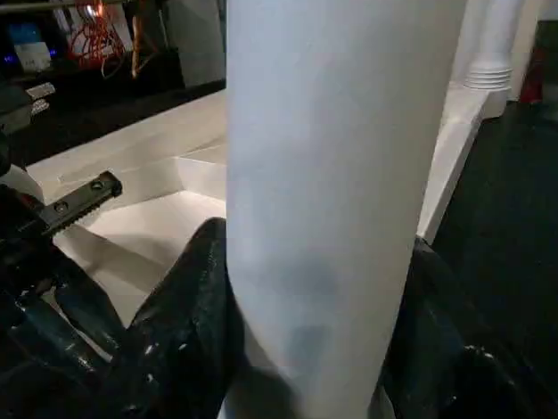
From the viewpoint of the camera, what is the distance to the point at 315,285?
0.216 ft

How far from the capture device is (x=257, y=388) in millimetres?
79

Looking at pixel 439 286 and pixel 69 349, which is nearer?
pixel 439 286

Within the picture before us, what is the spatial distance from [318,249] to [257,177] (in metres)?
0.017

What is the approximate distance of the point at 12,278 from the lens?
174 mm

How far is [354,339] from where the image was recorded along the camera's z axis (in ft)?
0.236

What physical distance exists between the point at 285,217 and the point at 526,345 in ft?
0.543

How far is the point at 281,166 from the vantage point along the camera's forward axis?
61mm

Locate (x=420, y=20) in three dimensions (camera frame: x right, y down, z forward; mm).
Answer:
(22, -29, 54)

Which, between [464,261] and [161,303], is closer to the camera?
[161,303]

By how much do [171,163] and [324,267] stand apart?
12.24 inches

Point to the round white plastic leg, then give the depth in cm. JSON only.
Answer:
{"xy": [336, 174], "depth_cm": 6.0}

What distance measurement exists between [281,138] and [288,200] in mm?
11

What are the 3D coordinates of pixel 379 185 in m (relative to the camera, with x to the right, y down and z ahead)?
(0.018, -0.004, 0.062)

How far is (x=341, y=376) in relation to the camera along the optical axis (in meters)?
0.076

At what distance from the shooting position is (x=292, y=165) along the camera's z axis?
0.060 metres

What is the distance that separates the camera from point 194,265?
0.074 metres
